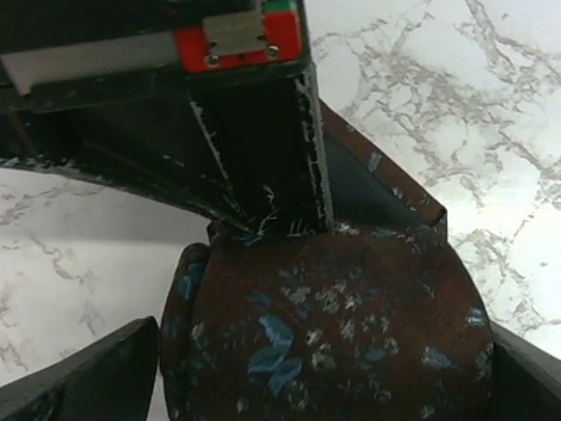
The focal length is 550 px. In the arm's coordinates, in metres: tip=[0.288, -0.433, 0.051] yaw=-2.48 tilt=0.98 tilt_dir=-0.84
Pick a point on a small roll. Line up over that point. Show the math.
Small roll: pixel (341, 343)
Going straight down, the gripper lands at: (308, 330)
Offset right in the picture ≈ 0.011 m
Offset up in the picture ≈ -0.002 m
Picture right, in the arm's axes = (cos(yaw), sin(yaw)) = (cos(-2.48), sin(-2.48)) = (-0.789, -0.614)
Picture up, in the arm's axes = (-sin(yaw), cos(yaw)) = (0.614, -0.789)
Move = offset right × picture right + offset up × picture up = 0.011 × (-0.789, -0.614) + (-0.002) × (0.614, -0.789) = (-0.010, -0.005) m
New position = tip + move = (0.288, -0.433) + (-0.010, -0.005) = (0.278, -0.438) m
Length of the move = √((-0.010)² + (-0.005)²) = 0.011 m
Already lined up (within 0.02 m)? 0.011 < 0.02, so yes
